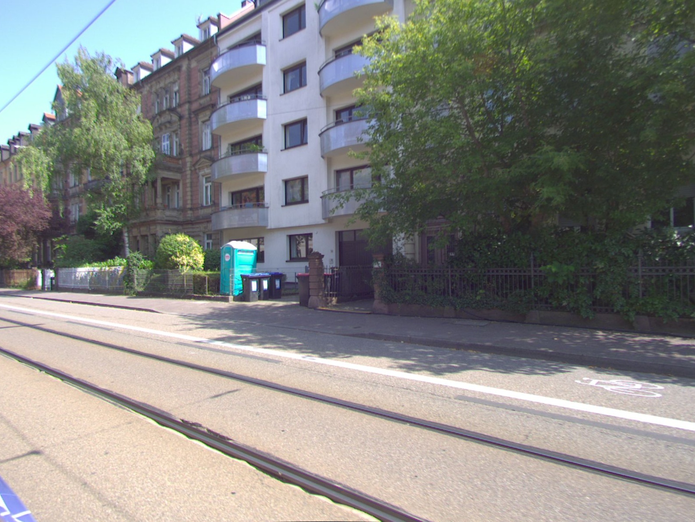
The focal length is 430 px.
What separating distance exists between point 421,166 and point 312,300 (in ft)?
17.1

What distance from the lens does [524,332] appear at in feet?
28.1

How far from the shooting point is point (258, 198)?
24716mm

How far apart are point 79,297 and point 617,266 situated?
2344cm

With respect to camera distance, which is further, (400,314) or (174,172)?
(174,172)

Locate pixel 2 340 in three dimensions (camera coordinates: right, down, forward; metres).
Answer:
(-7.34, 1.65, 8.93)

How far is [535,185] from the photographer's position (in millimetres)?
10196

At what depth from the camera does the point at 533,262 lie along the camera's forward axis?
32.4 feet

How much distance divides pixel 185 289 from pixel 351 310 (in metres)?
9.28

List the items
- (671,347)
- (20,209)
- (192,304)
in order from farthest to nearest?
(20,209)
(192,304)
(671,347)

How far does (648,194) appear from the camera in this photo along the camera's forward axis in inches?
351

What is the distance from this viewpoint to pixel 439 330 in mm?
9241

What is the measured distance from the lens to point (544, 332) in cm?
846

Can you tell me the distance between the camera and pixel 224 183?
2612cm

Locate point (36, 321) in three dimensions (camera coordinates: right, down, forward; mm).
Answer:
(-9095, 1713, 12316)

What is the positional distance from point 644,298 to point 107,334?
1129 centimetres

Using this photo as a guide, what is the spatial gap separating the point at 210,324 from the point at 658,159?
11102 mm

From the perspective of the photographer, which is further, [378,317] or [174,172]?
[174,172]

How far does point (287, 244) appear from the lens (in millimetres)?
23017

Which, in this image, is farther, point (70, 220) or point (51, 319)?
point (70, 220)

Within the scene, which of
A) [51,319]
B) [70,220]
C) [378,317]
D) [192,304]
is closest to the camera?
[378,317]

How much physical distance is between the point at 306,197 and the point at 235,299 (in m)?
7.60

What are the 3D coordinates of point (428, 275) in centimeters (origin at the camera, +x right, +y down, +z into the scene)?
(208, 36, 1133)
